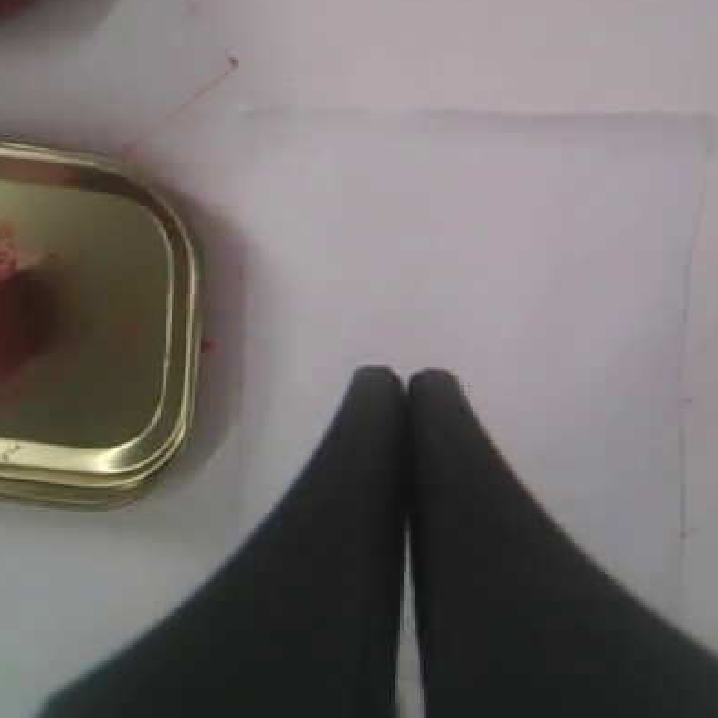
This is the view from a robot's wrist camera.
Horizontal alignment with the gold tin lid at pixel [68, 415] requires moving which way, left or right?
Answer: Confirmed: left.
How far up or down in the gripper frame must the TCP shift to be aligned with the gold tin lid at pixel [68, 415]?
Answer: You'd move 4.5 centimetres down.
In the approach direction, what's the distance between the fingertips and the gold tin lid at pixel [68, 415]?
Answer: 8.7 centimetres.
